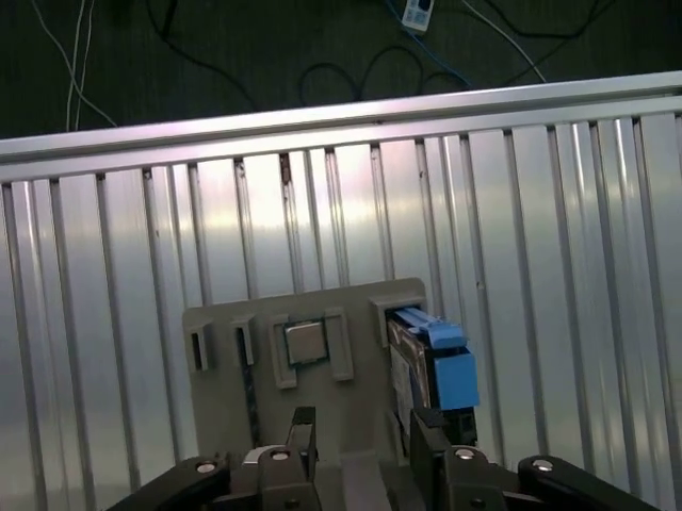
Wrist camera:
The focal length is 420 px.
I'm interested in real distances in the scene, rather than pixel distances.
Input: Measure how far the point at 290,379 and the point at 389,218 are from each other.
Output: 16.0 cm
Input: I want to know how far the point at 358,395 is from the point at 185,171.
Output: 24.2 cm
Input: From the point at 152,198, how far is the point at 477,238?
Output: 29.0 cm
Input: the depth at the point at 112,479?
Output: 35.9 cm
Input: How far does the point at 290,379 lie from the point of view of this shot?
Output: 34.8 cm
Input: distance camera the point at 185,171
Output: 36.4 cm
